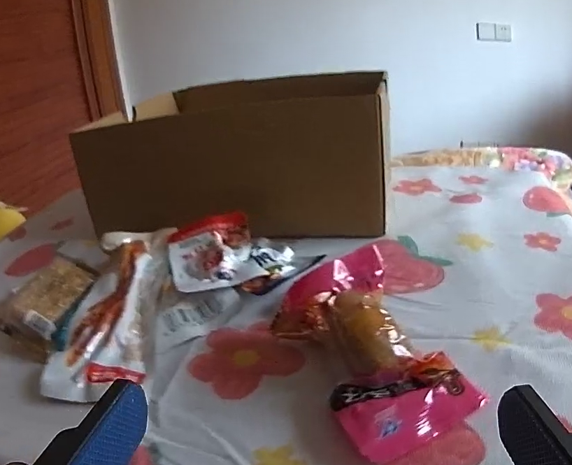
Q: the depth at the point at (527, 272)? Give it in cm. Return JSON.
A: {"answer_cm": 28.9}
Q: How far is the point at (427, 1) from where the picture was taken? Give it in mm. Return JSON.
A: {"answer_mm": 1734}
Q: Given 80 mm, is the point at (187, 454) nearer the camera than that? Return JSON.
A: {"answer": false}
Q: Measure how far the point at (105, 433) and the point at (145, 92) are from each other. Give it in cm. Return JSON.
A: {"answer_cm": 246.9}
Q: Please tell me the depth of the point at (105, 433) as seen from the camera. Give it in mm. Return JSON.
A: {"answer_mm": 84}
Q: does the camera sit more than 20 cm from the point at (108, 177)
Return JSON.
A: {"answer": true}
